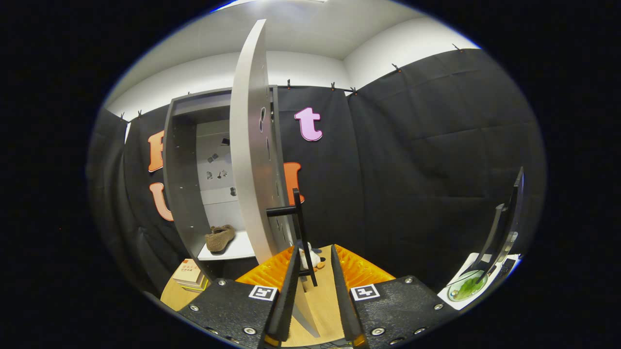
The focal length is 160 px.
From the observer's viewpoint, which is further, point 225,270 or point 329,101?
point 329,101

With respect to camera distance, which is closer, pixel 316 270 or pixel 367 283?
pixel 367 283

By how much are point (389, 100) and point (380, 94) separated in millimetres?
106

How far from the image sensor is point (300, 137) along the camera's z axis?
3.382 ft

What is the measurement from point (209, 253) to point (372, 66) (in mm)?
1684

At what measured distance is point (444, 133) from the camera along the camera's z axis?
58.5 centimetres

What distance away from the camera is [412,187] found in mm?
832

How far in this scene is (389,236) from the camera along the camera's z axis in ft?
3.283

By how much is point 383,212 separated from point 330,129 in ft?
2.589

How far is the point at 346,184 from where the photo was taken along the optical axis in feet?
3.707

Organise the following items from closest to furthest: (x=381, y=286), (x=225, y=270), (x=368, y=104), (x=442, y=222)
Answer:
1. (x=381, y=286)
2. (x=225, y=270)
3. (x=442, y=222)
4. (x=368, y=104)

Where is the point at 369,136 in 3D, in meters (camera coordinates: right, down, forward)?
(0.407, -0.377, 1.085)

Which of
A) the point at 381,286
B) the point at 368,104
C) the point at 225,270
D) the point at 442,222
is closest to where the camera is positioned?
the point at 381,286

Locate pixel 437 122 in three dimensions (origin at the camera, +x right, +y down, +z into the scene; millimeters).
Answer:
(655, -355, 602)

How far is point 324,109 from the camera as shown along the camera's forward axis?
109.5cm

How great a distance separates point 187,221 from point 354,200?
104.4 cm

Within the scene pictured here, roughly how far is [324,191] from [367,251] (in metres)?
0.747

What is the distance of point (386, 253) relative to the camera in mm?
1014

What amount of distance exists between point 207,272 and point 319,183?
88.6cm

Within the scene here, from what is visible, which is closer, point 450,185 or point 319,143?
point 450,185

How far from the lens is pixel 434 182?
2.267 feet

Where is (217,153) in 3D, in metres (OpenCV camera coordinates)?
(-0.446, -0.142, 0.619)

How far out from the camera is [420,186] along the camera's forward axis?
0.776m
